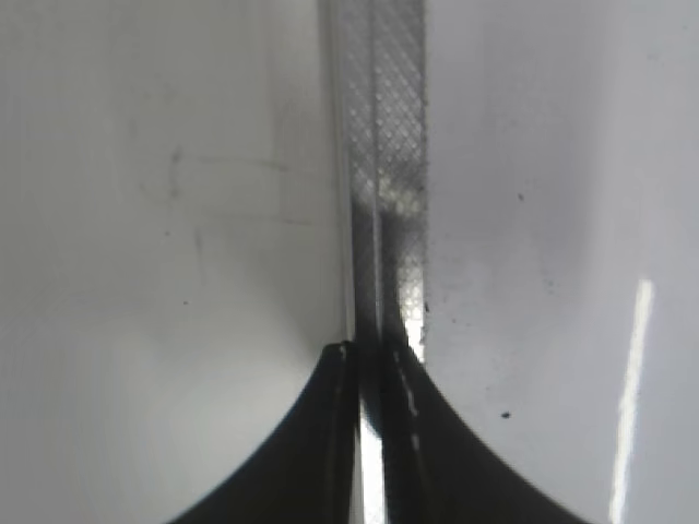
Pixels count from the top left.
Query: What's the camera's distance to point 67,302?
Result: ~4.4 in
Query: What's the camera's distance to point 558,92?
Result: ~4.3 in
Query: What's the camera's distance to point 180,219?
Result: ~4.4 in
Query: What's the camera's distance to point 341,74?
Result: ~4.0 in
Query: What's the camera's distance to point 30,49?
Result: ~3.9 in
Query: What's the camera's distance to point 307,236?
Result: ~4.5 in
